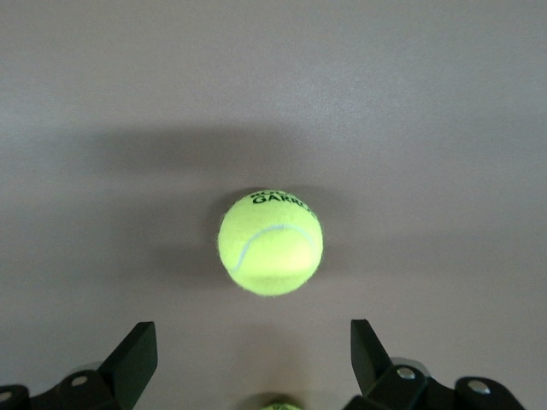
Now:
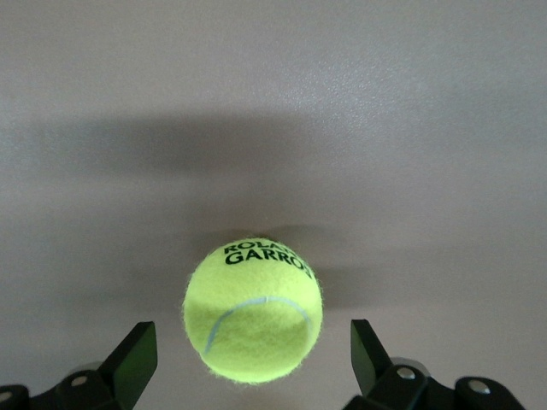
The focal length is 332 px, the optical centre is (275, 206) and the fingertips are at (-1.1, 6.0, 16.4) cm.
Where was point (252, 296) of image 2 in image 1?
[274, 224]
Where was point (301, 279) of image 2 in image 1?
[308, 217]
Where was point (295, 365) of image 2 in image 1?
[302, 282]
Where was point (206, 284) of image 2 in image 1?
[239, 217]
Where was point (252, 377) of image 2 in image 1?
[270, 289]
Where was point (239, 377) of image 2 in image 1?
[260, 288]
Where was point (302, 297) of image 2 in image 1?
[309, 229]
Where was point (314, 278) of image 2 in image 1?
[316, 219]
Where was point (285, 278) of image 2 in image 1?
[297, 213]
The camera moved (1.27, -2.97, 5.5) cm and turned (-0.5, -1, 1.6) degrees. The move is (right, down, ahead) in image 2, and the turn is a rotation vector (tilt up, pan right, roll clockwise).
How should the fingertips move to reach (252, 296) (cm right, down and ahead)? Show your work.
Same point in image 1: (274, 224)
Lens distortion: small
Corrected for the turn = (274, 224) rotated by (0.5, 1, -1.6) degrees = (280, 221)
Disparity in y = 221 − 296 = -75 px
Pixels from centre = 221 − 206 = 15 px
Depth = (focal length × move down − pixels from centre × move ahead) / disparity = (332 × (-2.97) − 15 × 5.5) / (-75) = (-986.04 − 82.5) / (-75) = -1068.54 / (-75) = 14.2 cm
Right of the camera = (x − centre x) × depth / focal length = (252 − 275) × 14.2 / 332 = -1.0 cm
Down from the camera = (y − centre y) × depth / focal length = (296 − 206) × 14.2 / 332 = 3.8 cm
From the fingertips = (right, down, depth) − fingertips = (-1.0, 3.8, 14.2) − (-1.1, 6.0, 16.4) = (0.1, -2.2, -2.2) cm
Would the fingertips close on that exact spot? no
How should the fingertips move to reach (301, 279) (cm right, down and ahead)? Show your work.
Same point in image 1: (308, 217)
Lens distortion: small
Corrected for the turn = (308, 217) rotated by (0.5, 1, -1.6) degrees = (314, 213)
Disparity in y = 213 − 279 = -66 px
Pixels from centre = 213 − 206 = 7 px
Depth = (focal length × move down − pixels from centre × move ahead) / disparity = (332 × (-2.97) − 7 × 5.5) / (-66) = (-986.04 − 38.5) / (-66) = -1024.54 / (-66) = 15.5 cm
Right of the camera = (x − centre x) × depth / focal length = (301 − 275) × 15.5 / 332 = 1.2 cm
Down from the camera = (y − centre y) × depth / focal length = (279 − 206) × 15.5 / 332 = 3.4 cm
From the fingertips = (right, down, depth) − fingertips = (1.2, 3.4, 15.5) − (-1.1, 6.0, 16.4) = (2.3, -2.6, -0.9) cm
Would the fingertips close on that exact spot? no
